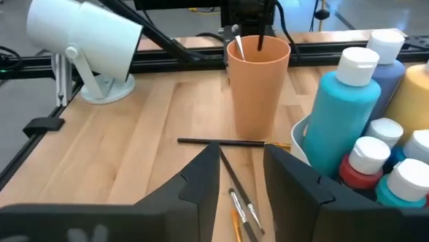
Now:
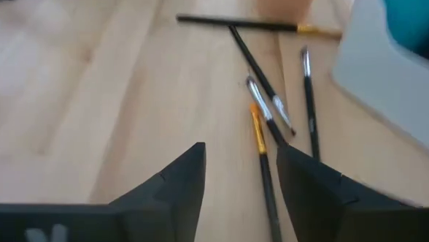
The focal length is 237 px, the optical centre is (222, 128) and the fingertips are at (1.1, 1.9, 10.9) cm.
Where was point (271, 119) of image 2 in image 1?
[247, 222]
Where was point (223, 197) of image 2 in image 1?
out of view
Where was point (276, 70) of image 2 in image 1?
[250, 180]
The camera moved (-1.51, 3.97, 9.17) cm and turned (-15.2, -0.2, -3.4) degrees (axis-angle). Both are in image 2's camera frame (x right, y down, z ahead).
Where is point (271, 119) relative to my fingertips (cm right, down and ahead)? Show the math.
In image 1: (247, 222)
Lens distortion: small
Without the rotation = (247, 222) rotated by (15.2, 0.2, 3.4) degrees = (243, 156)
Disparity in y = 156 - 119 = 37 px
Pixels from centre = 156 - 128 = 28 px
Depth = (focal length * move down - pixels from centre * move ahead) / disparity = (237 * 3.97 - 28 * 9.17) / 37 = (940.89 - 256.76) / 37 = 684.13 / 37 = 18.5 cm
Right of the camera = (x - centre x) * depth / focal length = (271 - 222) * 18.5 / 237 = 3.8 cm
Down from the camera = (y - centre y) * depth / focal length = (119 - 128) * 18.5 / 237 = -0.7 cm
From the fingertips = (right, down, depth) - fingertips = (3.8, -0.7, 18.5) - (1.1, 1.9, 10.9) = (2.7, -2.6, 7.6) cm
Between the fingers? no
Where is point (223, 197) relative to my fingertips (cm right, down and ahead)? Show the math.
In image 1: out of view, so can't triangulate
Depth: about 15.8 cm
Right of the camera = (x - centre x) * depth / focal length = (223 - 222) * 15.8 / 237 = 0.1 cm
Down from the camera = (y - centre y) * depth / focal length = (197 - 128) * 15.8 / 237 = 4.6 cm
From the fingertips = (right, down, depth) - fingertips = (0.1, 4.6, 15.8) - (1.1, 1.9, 10.9) = (-1.0, 2.7, 4.9) cm
Between the fingers? no
